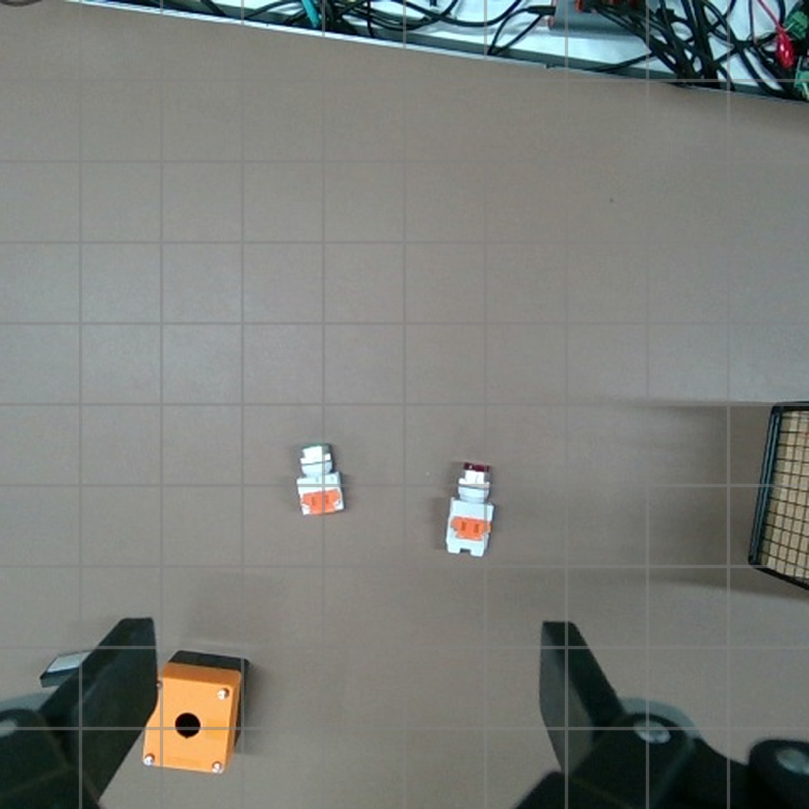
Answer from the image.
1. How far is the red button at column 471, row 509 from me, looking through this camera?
58.5 cm, roughly.
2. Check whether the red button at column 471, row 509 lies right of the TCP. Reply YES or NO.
YES
